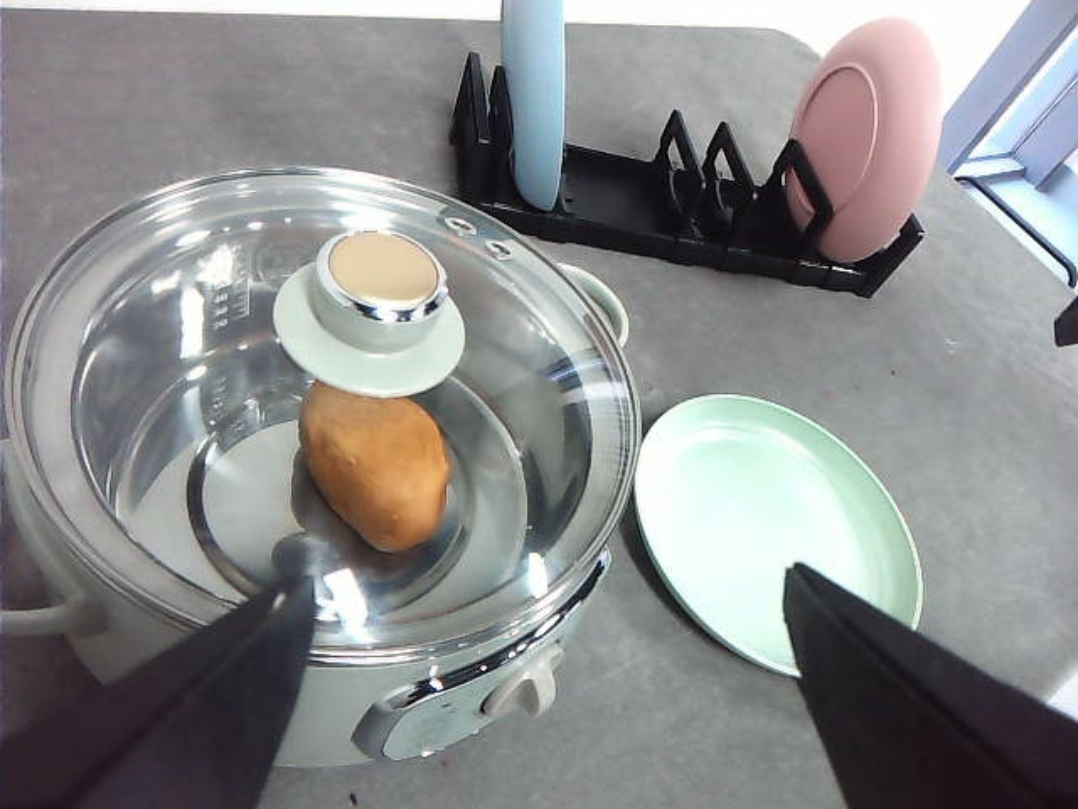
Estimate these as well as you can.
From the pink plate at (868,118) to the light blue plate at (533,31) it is 30.0 centimetres.
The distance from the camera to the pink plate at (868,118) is 61.6 centimetres.
